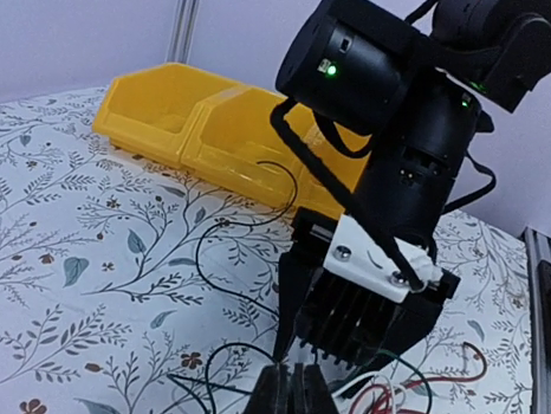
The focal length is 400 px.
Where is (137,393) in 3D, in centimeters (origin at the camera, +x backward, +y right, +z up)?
(-21.0, -8.0, -10.9)

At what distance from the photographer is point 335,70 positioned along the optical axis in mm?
193

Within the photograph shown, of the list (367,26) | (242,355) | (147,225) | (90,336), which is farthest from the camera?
(147,225)

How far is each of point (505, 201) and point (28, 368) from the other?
0.645 meters

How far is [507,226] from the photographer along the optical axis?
585mm

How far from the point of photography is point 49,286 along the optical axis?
0.835 ft

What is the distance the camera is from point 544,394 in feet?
0.876

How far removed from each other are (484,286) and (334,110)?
0.302 m

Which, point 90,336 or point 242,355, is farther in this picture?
point 242,355

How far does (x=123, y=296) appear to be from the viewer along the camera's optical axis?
27.0 centimetres

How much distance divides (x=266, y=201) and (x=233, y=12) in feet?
1.506

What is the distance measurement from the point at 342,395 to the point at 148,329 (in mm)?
134

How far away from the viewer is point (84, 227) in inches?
12.55

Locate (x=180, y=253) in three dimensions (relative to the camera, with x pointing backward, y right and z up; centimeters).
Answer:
(-32.7, -7.9, -3.9)

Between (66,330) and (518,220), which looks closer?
(66,330)

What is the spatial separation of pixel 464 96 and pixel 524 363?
0.251 meters

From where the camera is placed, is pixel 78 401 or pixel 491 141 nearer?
pixel 78 401

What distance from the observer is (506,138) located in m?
0.544

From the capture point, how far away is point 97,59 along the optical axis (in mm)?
623

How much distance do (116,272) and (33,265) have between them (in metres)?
0.065

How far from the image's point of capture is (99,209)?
0.346 m

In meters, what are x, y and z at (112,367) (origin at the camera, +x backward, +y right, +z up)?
(-0.220, -0.099, -0.098)

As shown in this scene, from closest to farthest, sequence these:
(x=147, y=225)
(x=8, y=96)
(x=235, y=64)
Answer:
(x=147, y=225), (x=8, y=96), (x=235, y=64)
